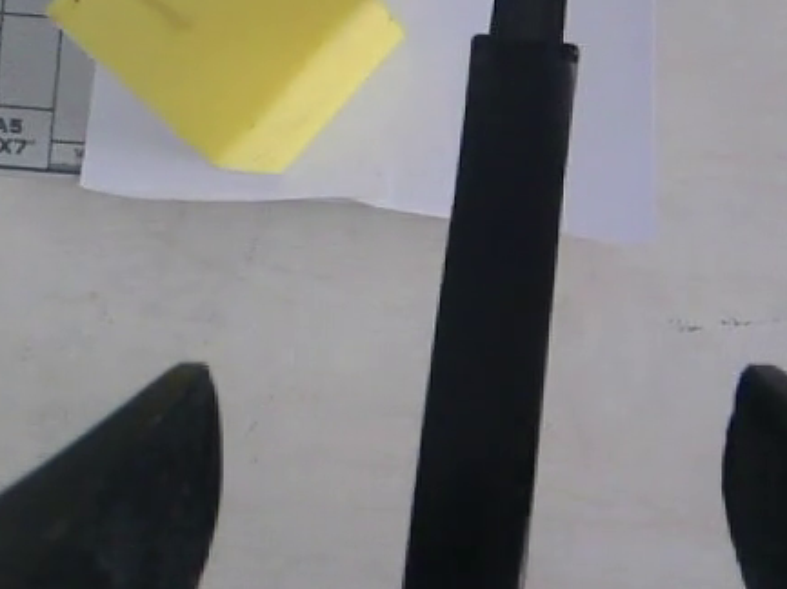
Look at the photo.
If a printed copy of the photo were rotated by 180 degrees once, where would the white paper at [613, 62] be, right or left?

left

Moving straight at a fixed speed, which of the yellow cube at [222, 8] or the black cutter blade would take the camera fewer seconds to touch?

the black cutter blade

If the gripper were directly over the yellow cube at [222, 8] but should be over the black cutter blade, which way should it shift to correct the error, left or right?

right

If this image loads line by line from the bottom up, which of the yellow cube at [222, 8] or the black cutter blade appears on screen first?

the black cutter blade

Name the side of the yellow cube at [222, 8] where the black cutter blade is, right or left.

right

